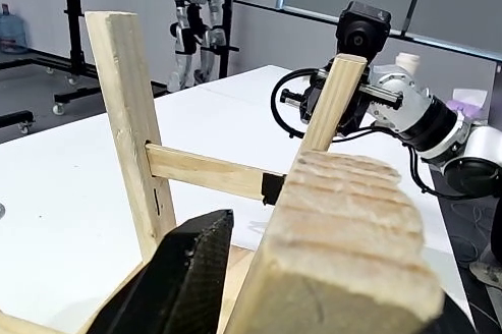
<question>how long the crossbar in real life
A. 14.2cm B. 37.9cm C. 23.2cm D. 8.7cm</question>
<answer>D</answer>
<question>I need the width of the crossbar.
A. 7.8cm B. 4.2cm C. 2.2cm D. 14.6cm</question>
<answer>C</answer>
